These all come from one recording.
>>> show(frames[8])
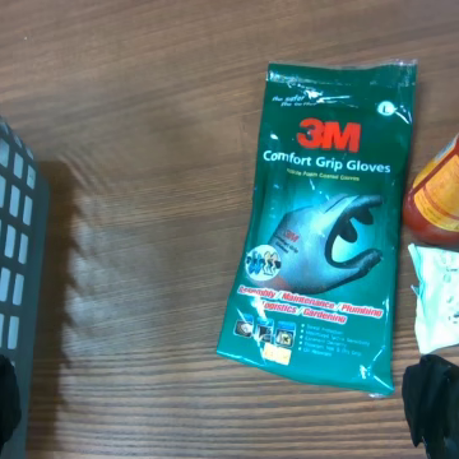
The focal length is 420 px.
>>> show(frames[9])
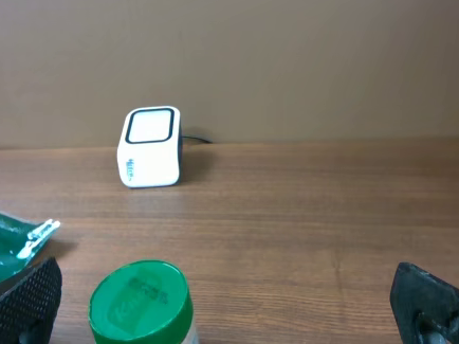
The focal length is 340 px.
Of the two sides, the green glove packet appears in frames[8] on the right.
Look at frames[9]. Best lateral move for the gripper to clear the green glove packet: right.
